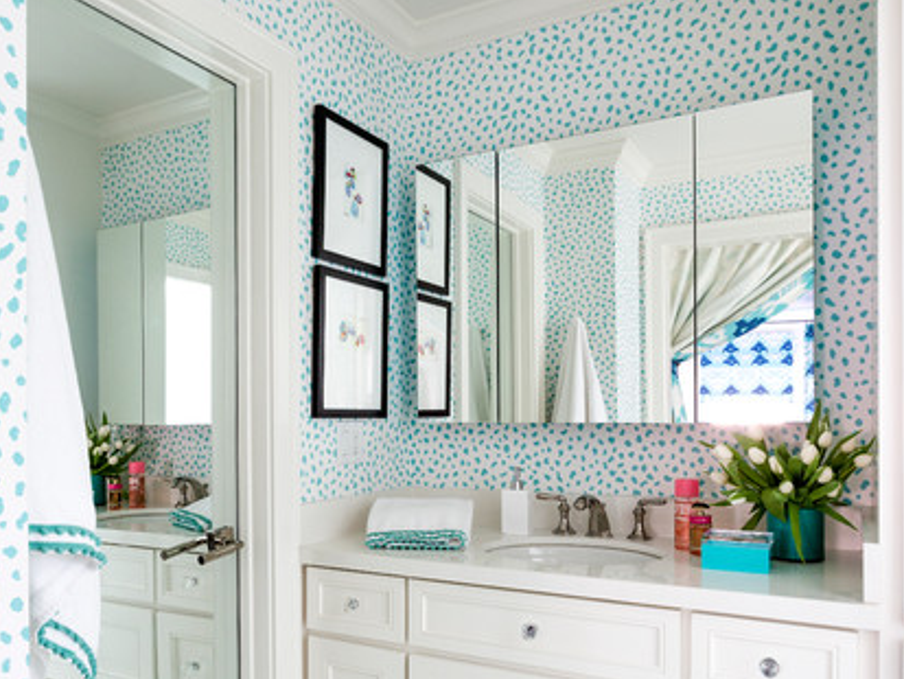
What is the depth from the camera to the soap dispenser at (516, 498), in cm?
234.4
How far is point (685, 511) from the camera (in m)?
2.133
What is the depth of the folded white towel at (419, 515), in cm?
214.6
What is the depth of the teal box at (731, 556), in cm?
176.8
